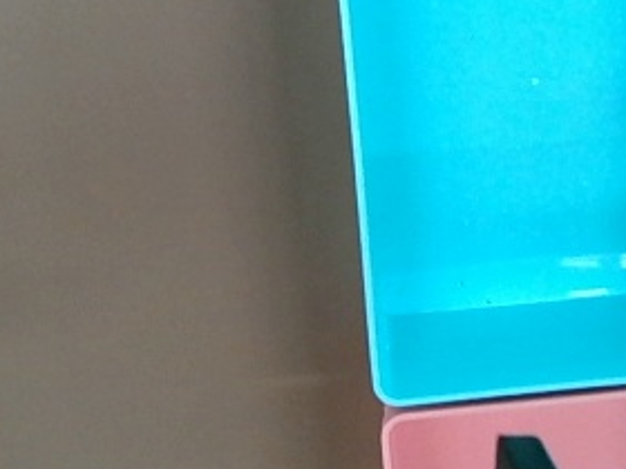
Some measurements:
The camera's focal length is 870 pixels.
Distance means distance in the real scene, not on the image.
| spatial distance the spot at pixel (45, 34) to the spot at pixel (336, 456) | 348mm |
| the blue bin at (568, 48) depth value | 536mm |
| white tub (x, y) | not in this picture |
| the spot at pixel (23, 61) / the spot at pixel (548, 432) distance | 432mm |
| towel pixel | towel not visible |
